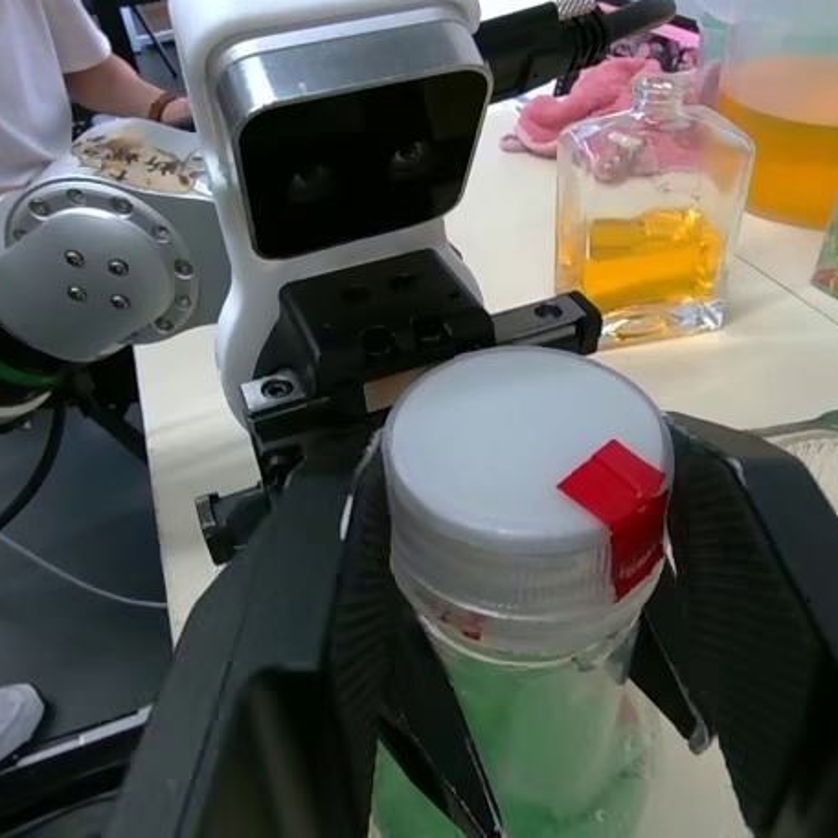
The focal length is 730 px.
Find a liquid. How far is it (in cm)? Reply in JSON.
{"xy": [647, 269], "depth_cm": 40.3}
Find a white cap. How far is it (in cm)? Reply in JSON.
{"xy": [500, 557], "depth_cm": 8.1}
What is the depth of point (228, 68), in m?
0.102
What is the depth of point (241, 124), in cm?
10.0
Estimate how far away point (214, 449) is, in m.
0.368
